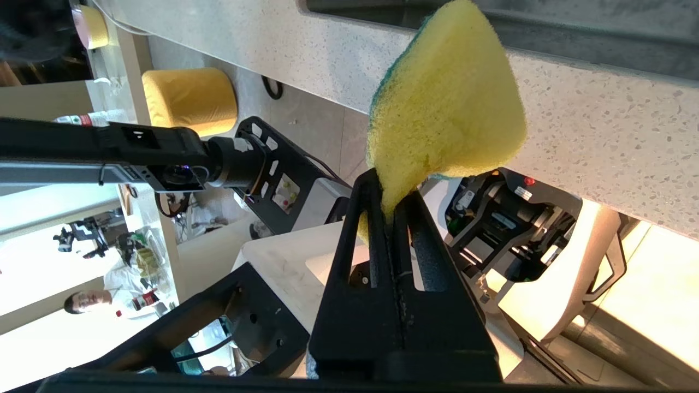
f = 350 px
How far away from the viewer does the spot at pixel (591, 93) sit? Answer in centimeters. It's about 26.7 centimeters away.
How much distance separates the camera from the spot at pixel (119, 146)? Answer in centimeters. I'd estimate 43.5 centimeters.
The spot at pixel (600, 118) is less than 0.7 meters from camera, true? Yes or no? yes
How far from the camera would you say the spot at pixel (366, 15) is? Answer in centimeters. About 51.4 centimeters.
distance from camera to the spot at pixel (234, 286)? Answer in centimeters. It's 29.9 centimeters away.
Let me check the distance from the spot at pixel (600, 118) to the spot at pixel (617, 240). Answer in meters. Around 0.744 meters.
